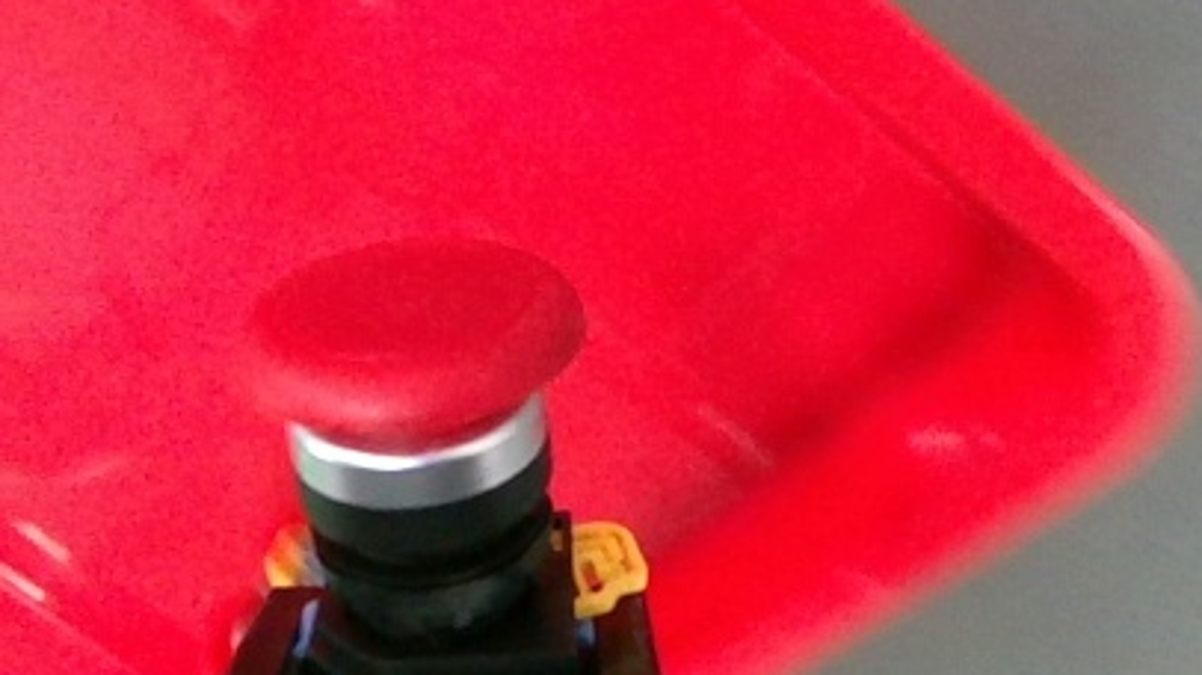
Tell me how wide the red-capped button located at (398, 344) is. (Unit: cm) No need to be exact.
4 centimetres
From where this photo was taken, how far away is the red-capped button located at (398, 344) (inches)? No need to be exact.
5 inches
